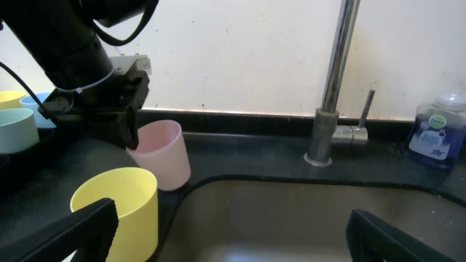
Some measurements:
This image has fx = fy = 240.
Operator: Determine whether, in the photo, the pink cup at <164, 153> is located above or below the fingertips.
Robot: above
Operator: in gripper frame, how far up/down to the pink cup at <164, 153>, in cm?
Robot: 8.5 down
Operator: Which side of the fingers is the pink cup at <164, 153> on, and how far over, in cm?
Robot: 8.7 left
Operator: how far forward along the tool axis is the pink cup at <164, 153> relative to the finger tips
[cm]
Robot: 17.5
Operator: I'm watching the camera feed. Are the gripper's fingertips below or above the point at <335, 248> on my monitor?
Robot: above
